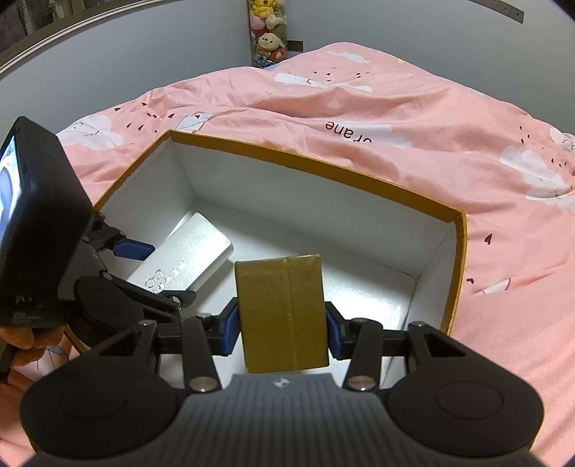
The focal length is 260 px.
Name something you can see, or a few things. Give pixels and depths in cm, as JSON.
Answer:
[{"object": "gold-brown box", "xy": [284, 316], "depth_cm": 11.7}, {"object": "pink bed cover", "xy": [395, 119], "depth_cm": 39.6}]

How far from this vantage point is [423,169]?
309 mm

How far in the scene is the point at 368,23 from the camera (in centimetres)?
121.5

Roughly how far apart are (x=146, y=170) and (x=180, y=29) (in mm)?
1486

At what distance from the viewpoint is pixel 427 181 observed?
0.299m

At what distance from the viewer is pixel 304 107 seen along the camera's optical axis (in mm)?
430

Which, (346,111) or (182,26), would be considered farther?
(182,26)

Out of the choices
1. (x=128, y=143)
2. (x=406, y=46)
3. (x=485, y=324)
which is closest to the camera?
(x=485, y=324)

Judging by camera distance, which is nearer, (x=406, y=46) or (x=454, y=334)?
(x=454, y=334)

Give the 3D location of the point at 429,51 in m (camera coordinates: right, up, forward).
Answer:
(0.891, 1.161, 1.143)

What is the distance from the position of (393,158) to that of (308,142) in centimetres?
12.8

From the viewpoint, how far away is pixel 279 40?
1506 millimetres

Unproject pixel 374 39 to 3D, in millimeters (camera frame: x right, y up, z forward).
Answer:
(586, 1303, 1286)

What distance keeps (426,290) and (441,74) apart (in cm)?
170.3

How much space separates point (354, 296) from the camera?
10.05 inches

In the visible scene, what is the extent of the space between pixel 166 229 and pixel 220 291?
0.352ft

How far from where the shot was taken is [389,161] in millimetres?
318

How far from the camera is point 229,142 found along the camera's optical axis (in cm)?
22.7
